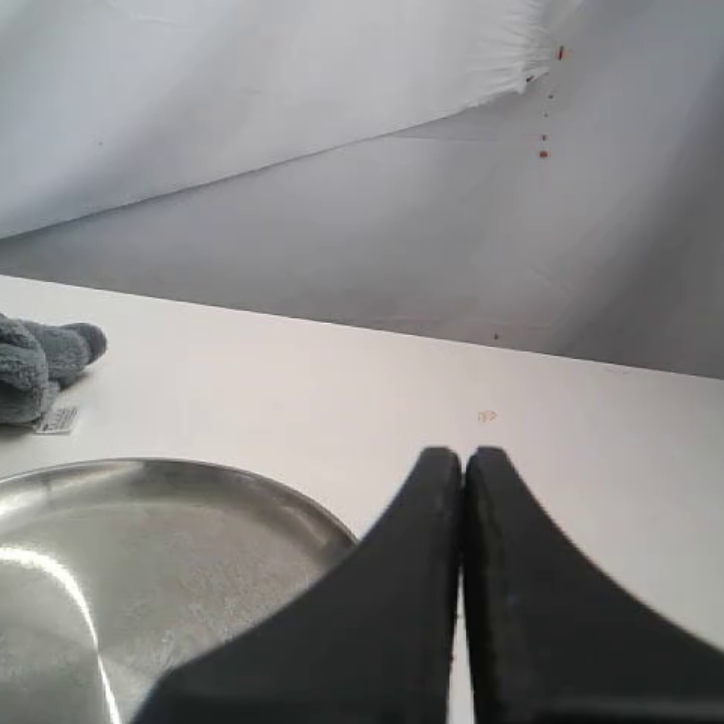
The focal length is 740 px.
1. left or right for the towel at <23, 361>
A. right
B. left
B.
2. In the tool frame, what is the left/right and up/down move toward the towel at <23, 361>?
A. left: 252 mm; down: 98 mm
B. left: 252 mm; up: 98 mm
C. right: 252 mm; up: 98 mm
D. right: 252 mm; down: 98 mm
A.
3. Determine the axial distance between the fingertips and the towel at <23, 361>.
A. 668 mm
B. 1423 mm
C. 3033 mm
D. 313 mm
D.
